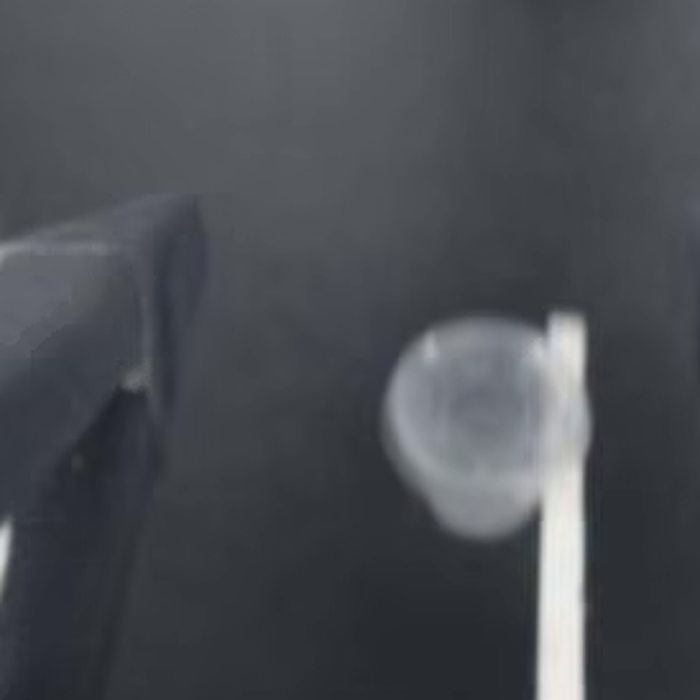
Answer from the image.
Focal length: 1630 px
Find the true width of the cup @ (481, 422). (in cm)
approx. 4.2 cm

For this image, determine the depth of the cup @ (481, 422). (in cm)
approx. 37.9 cm

